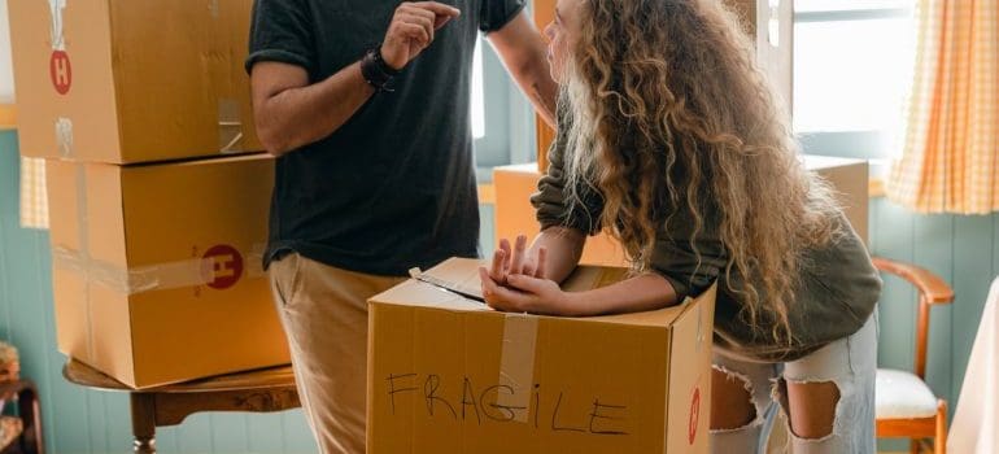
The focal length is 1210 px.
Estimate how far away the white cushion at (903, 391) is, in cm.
298.6
